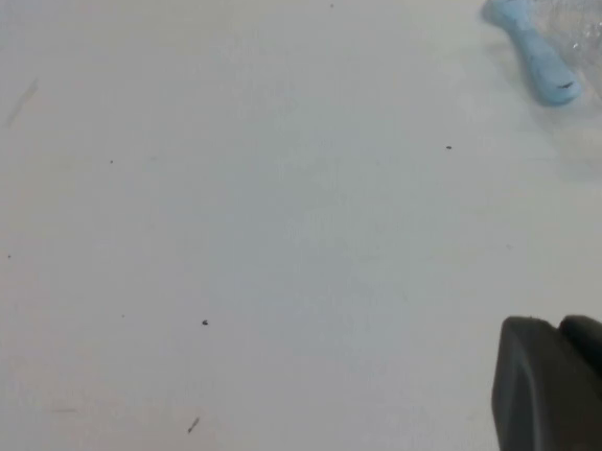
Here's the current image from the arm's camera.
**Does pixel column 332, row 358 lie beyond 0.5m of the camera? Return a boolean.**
False

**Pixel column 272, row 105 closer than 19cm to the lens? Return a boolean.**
False

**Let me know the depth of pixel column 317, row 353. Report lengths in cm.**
28.9

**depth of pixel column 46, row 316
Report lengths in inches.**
12.8

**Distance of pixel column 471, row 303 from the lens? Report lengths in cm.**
29.4

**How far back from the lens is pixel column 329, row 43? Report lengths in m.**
0.490

